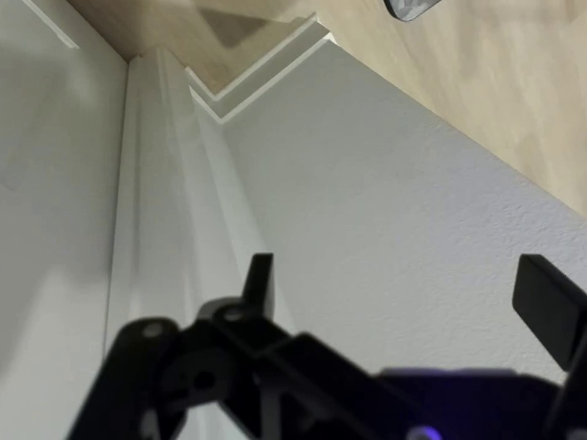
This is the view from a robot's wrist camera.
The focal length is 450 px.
Input: Does pixel x=419, y=314 appear closer to the camera than pixel x=54, y=282 in this picture?
A) Yes
B) No
Output: B
Input: What's the distance to pixel x=496, y=167 from the camera position?
A) 33.9 centimetres
B) 58.8 centimetres
C) 19.5 centimetres
Output: B
Input: I'm wondering how far pixel x=419, y=314 is from pixel x=549, y=206.
A) 19.6 centimetres
B) 36.9 centimetres
Output: A
